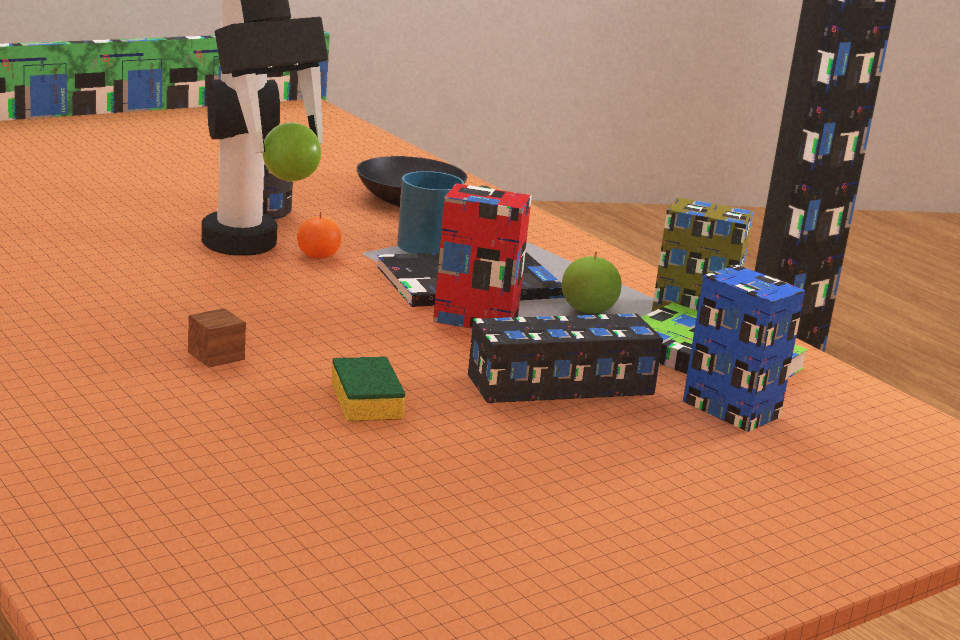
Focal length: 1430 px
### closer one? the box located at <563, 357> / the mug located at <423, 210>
The box sits closer.

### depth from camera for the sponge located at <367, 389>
The sponge located at <367, 389> sits about 1.57 m away.

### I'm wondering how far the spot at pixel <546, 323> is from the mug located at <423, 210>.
Somewhere around 0.43 m.

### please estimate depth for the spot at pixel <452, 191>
Around 1.81 m.

